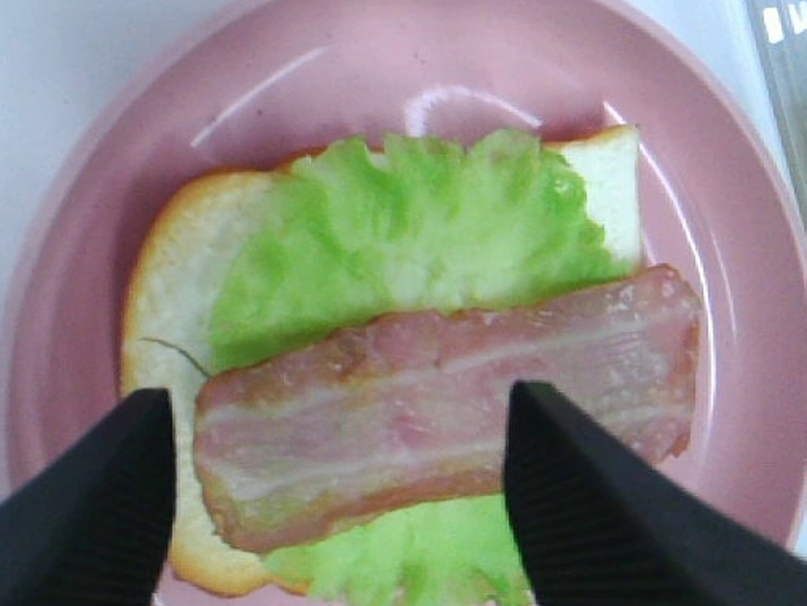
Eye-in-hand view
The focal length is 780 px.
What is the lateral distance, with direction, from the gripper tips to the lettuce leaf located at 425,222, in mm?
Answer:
21 mm to the right.
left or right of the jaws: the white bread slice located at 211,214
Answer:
Left.
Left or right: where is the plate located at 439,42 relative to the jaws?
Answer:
Right.
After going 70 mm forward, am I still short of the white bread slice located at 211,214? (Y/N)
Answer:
N.
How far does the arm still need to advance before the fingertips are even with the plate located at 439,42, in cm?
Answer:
9.7 cm.
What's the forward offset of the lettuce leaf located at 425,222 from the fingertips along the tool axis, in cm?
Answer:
6.9 cm.
